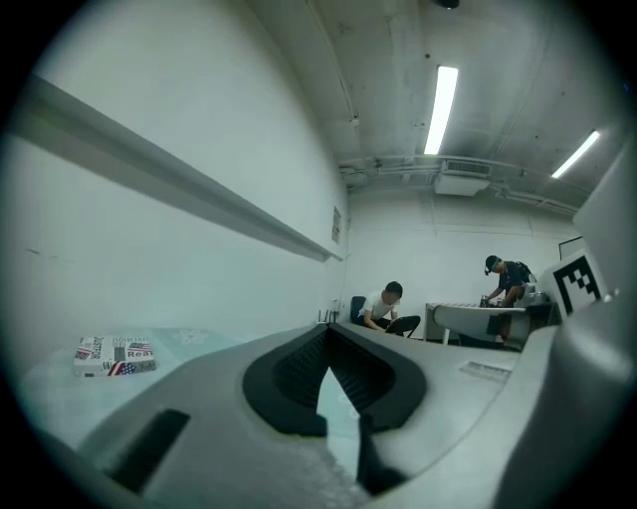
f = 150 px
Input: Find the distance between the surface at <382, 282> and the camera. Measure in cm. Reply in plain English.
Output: Around 264 cm.
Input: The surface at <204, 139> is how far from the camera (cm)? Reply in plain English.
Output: Maybe 50 cm.
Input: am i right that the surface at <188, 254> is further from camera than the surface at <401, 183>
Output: no
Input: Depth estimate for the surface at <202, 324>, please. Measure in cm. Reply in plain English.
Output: Looks like 68 cm.
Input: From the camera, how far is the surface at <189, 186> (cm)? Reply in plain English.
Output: Depth: 60 cm.
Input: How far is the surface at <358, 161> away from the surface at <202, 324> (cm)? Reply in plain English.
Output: About 285 cm, straight-line.
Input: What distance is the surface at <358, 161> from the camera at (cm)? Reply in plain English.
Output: Estimated at 228 cm.
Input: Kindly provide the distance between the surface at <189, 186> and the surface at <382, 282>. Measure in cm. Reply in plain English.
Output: Roughly 288 cm in a straight line.
